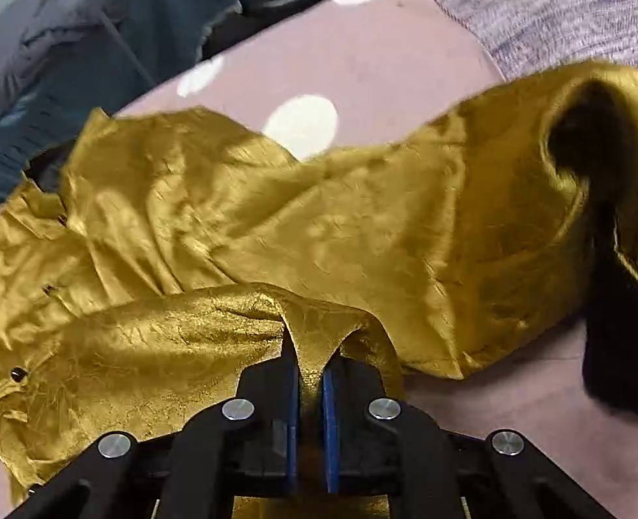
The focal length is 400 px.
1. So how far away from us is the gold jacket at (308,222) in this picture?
221mm
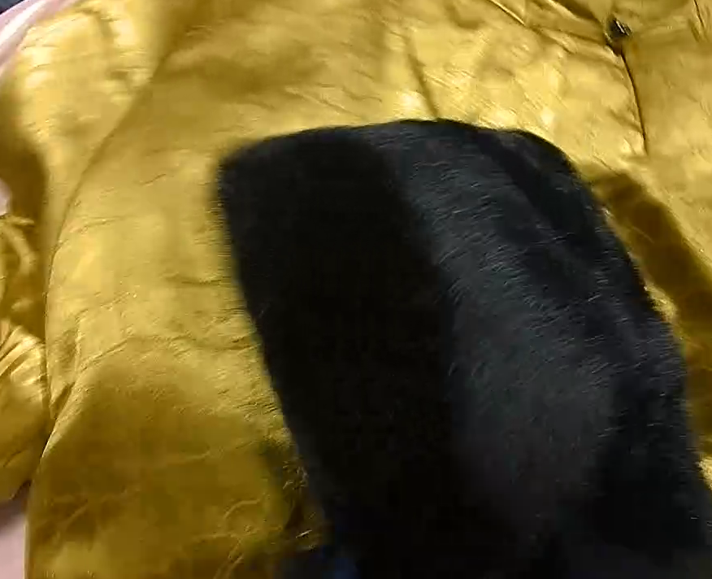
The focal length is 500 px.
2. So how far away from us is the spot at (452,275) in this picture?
102mm
